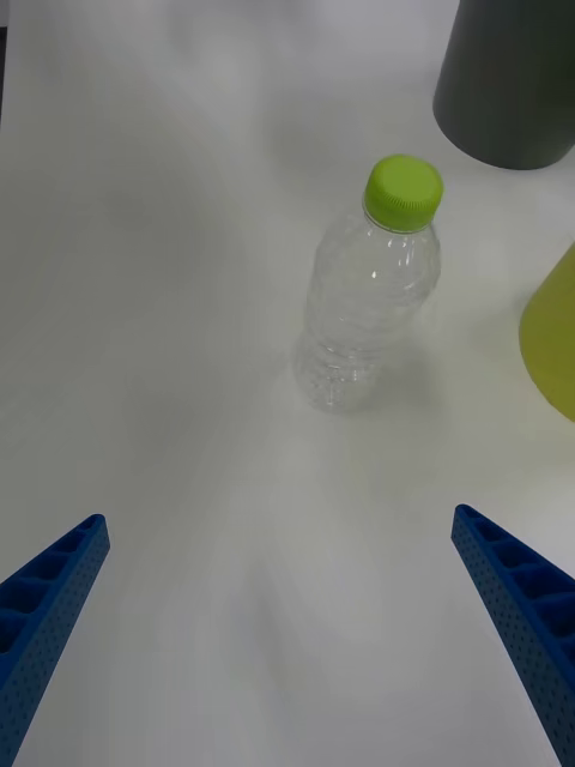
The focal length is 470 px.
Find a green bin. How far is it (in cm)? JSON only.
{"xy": [555, 342], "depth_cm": 35.7}
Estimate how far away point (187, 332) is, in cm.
38.5
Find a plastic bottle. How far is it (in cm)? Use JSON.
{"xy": [365, 301], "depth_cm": 22.9}
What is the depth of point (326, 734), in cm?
28.8
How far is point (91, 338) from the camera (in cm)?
37.2
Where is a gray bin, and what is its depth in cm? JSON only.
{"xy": [509, 78], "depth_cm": 40.6}
